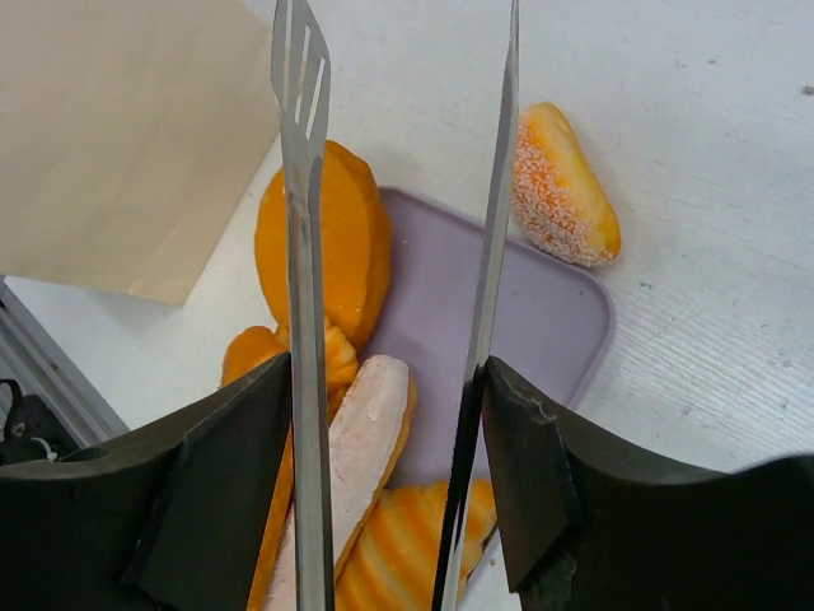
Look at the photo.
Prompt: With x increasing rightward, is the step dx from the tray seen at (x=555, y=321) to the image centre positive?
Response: no

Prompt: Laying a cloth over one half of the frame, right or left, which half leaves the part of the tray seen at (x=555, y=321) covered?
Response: right

